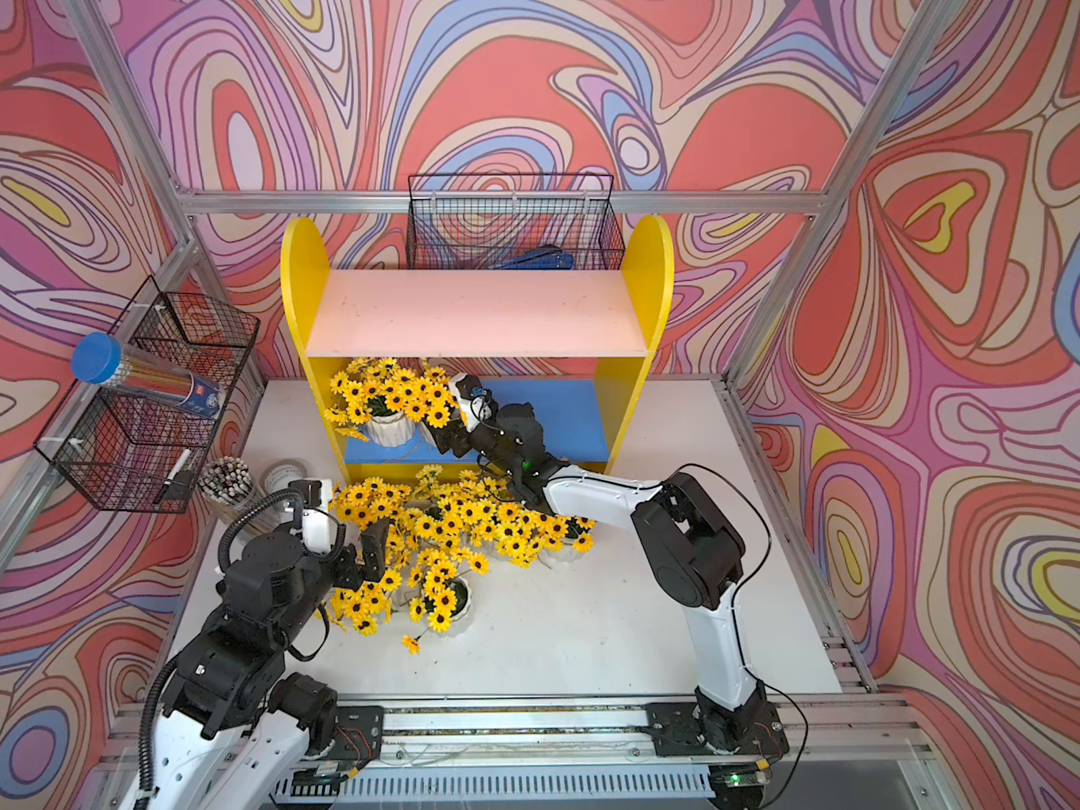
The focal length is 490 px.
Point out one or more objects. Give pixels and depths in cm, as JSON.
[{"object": "metal base rail", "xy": [440, 752], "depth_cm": 73.8}, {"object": "white tape roll", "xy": [277, 474], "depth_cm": 102.0}, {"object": "clear cup of pencils", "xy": [229, 484], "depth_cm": 81.6}]
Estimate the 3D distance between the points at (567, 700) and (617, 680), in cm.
9.2
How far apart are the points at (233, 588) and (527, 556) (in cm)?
46.6
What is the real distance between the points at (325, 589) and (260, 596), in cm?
11.5
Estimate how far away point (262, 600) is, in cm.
46.8
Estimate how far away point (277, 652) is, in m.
0.484
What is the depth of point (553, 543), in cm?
83.4
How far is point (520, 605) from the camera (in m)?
0.875
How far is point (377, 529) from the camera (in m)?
0.624
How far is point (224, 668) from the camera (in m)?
0.456
